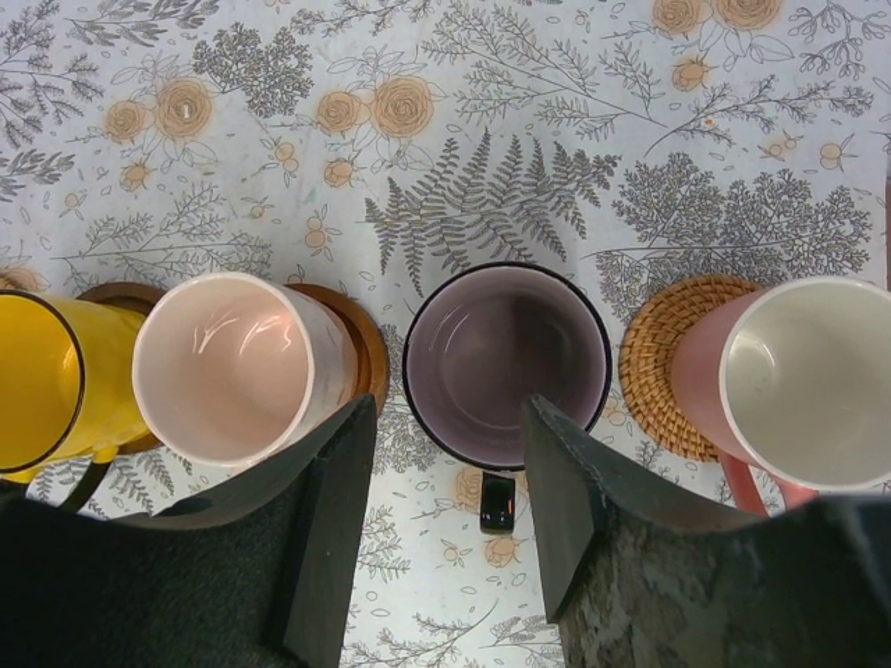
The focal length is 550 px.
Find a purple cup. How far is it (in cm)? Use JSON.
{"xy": [504, 355], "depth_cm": 31.5}
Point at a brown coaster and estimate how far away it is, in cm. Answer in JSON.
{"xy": [365, 341], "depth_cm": 32.3}
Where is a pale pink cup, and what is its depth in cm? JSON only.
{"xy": [230, 365], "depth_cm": 32.0}
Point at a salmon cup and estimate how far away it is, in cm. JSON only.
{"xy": [815, 383], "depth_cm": 26.2}
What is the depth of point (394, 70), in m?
0.341
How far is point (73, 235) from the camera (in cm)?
35.9
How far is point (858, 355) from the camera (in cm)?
23.2
